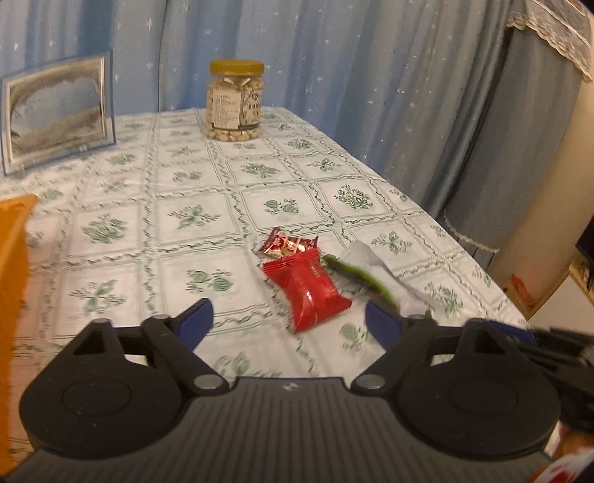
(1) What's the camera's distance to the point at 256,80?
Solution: 41.4 cm.
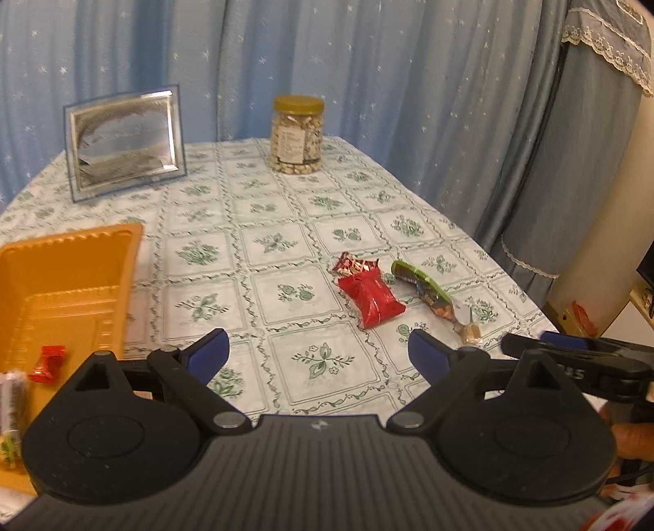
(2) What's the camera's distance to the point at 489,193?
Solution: 117.7 cm.
